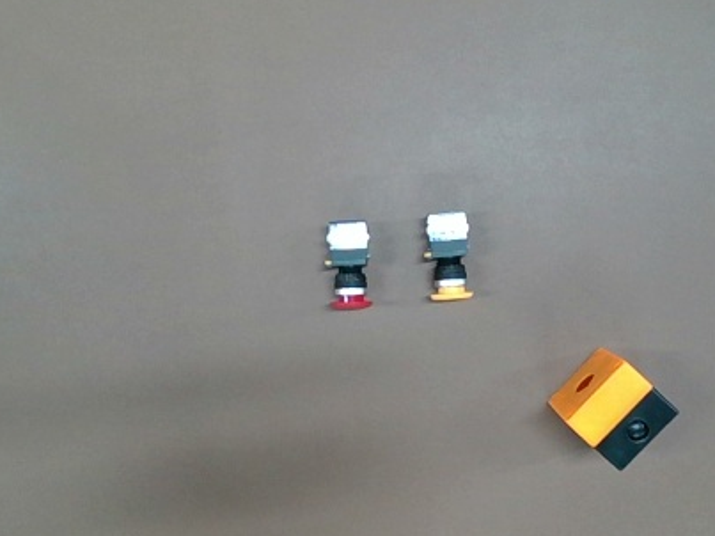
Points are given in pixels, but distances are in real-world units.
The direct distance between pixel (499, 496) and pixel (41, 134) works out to 54.5 centimeters.
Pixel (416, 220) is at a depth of 63.2 centimeters.
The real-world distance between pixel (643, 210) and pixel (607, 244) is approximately 4.4 centimeters.
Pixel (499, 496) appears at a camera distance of 64.2 centimeters.
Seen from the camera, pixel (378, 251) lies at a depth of 63.6 centimeters.
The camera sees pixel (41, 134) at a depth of 64.7 centimeters.
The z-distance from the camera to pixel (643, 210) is 62.0 centimeters.
